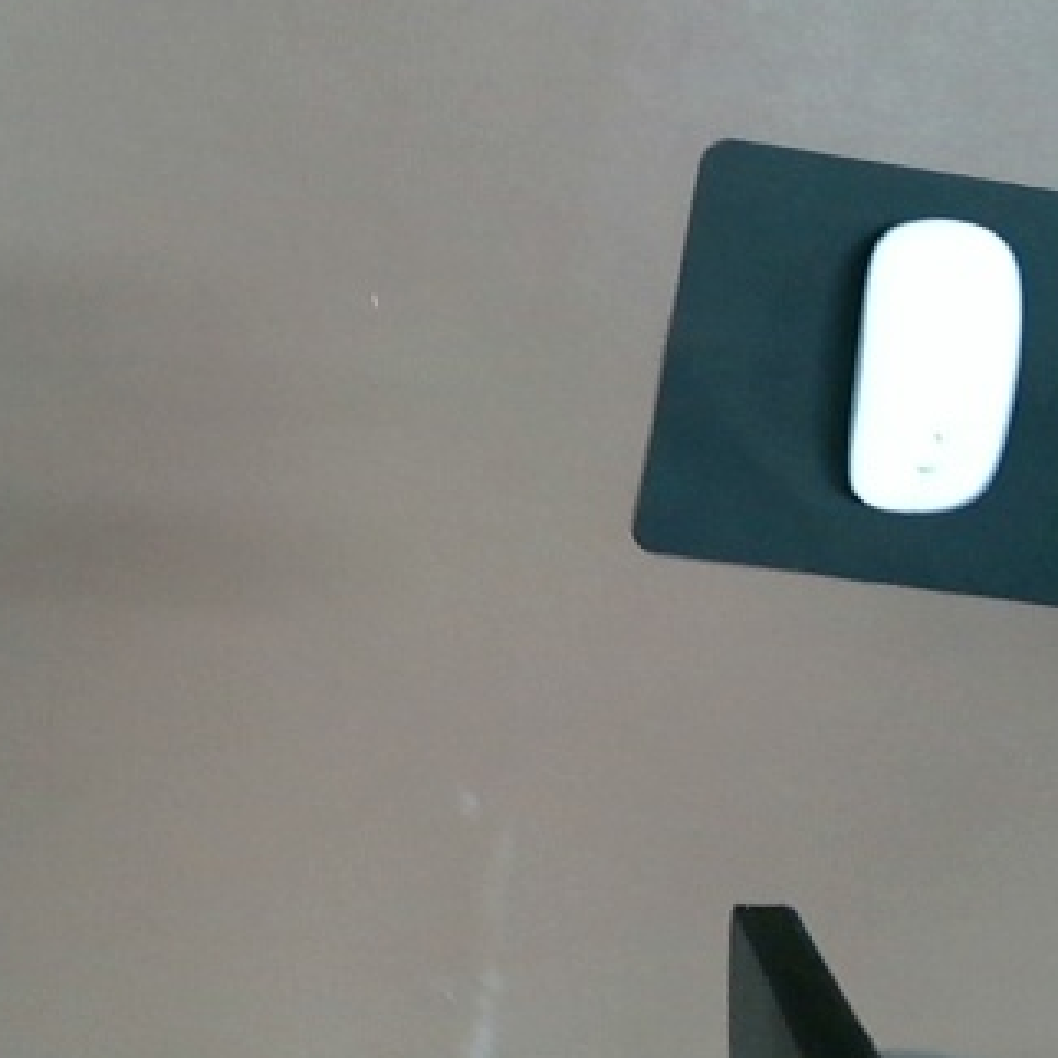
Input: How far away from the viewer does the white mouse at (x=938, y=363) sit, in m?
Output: roughly 0.473 meters
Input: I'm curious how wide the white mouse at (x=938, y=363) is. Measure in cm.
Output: roughly 6.1 centimeters
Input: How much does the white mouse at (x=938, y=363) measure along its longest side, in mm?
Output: roughly 111 millimeters
